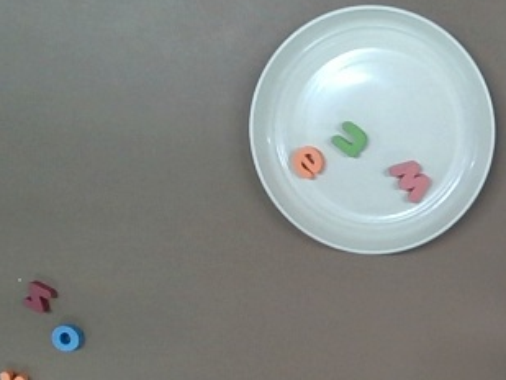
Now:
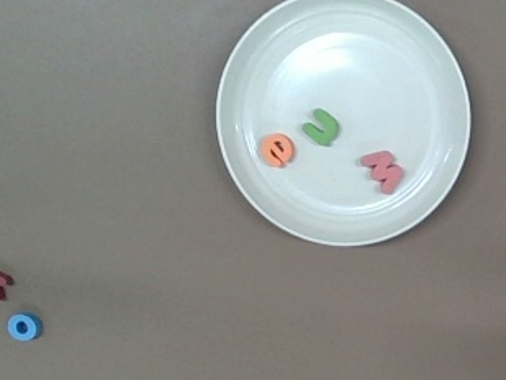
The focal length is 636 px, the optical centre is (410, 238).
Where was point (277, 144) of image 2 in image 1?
[308, 157]
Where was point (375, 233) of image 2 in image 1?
[403, 241]
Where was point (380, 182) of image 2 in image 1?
[408, 191]
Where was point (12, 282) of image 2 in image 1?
[56, 295]
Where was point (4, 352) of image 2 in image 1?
[48, 363]
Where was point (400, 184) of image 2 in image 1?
[427, 193]
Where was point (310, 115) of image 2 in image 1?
[339, 128]
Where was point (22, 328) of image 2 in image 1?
[65, 339]
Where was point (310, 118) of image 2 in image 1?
[339, 131]
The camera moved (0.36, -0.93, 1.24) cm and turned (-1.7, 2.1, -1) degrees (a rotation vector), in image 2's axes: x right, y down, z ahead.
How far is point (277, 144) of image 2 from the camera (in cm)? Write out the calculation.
Match in image 1: (308, 157)
Lens distortion: small
Without the rotation = (308, 157) rotated by (1.7, -2.1, 1) degrees = (285, 135)
Shift in y = 135 - 144 = -9 px, too small to triangulate
Depth ≈ 51.6 cm
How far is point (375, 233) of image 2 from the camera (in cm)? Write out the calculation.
Match in image 1: (403, 241)
Lens distortion: small
Without the rotation = (403, 241) rotated by (1.7, -2.1, 1) degrees = (380, 222)
Shift in y = 222 - 233 = -11 px
Pixels from centre = 222 - 238 = -16 px
Depth = (focal length × move down - pixels from centre × move ahead) / shift = (636 × (-0.93) - (-16) × 1.24) / (-11) = (-591.48 - (-19.84)) / (-11) = -571.64 / (-11) = 52.0 cm
